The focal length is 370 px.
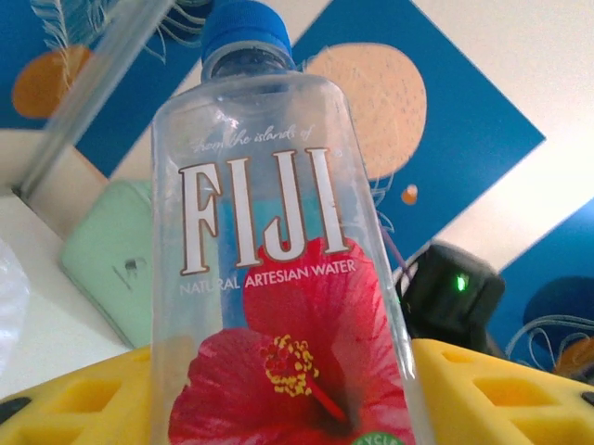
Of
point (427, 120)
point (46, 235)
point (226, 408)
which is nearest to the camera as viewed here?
point (226, 408)

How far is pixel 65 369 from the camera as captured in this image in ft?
1.758

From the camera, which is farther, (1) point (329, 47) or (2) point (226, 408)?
(1) point (329, 47)

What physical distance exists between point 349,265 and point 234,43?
7.0cm

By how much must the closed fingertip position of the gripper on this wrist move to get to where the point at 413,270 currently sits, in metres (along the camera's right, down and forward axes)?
(0.104, 0.009, 0.239)

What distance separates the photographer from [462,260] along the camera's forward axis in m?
0.315

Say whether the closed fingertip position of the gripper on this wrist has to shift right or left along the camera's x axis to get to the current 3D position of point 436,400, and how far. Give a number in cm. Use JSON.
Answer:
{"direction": "right", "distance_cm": 2.6}

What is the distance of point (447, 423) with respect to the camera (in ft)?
0.221

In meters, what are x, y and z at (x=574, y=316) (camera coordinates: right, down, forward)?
(0.494, 0.169, 0.643)

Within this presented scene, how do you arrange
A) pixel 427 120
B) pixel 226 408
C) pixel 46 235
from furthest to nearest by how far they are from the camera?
pixel 46 235, pixel 427 120, pixel 226 408

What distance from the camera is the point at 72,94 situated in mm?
675

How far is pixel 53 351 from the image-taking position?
542 millimetres

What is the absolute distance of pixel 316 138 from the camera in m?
0.076

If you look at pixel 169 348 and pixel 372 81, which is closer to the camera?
pixel 169 348

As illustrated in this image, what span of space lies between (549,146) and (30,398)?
72.3 cm

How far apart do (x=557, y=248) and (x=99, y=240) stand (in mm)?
789

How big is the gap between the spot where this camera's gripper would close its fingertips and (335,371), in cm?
3.5

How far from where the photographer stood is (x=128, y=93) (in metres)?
0.692

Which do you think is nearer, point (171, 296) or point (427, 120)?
point (171, 296)

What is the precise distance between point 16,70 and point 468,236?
78.4cm

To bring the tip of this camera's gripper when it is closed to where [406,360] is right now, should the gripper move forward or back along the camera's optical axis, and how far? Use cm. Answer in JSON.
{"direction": "back", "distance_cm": 3.0}

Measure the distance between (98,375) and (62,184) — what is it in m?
0.825

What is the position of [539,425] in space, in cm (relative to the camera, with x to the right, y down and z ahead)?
(3.9, 3.2, 5.7)

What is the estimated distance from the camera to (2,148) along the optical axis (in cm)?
64.8

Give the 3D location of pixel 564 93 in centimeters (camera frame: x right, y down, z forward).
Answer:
(42.7, -20.6, 57.7)

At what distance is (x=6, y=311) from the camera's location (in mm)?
234
